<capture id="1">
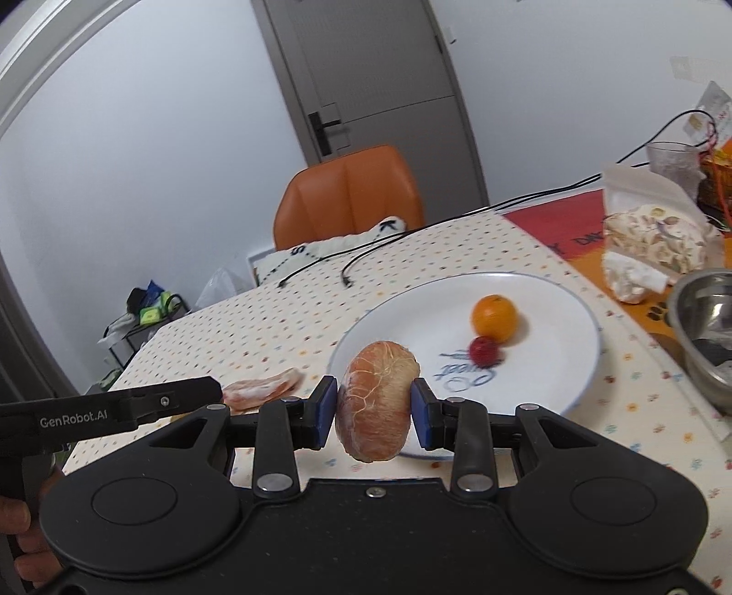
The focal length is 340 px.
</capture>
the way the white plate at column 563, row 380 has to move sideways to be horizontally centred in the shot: left.
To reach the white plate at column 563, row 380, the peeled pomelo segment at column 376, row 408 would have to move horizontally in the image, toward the right.
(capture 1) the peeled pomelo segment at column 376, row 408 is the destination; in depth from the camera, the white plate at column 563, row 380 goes closer
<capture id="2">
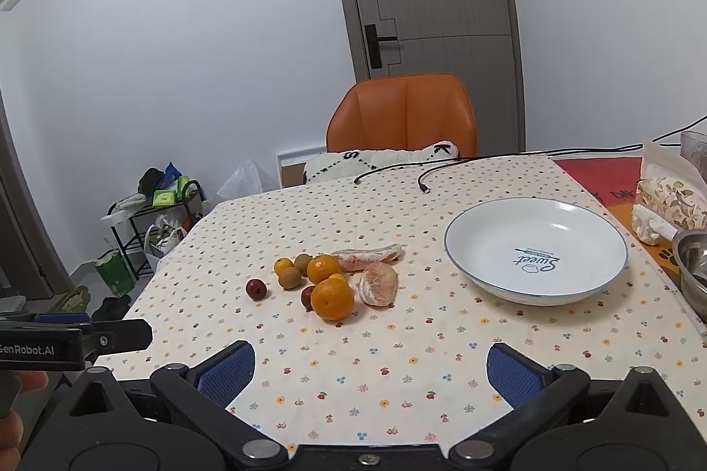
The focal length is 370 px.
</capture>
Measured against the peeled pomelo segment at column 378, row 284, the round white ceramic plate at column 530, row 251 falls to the right in the image.
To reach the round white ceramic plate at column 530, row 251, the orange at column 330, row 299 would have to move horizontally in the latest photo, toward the right.
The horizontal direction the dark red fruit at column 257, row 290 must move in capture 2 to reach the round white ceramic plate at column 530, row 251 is right.
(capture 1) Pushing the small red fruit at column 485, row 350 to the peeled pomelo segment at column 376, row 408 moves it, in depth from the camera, closer
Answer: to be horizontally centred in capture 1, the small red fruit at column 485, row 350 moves left.
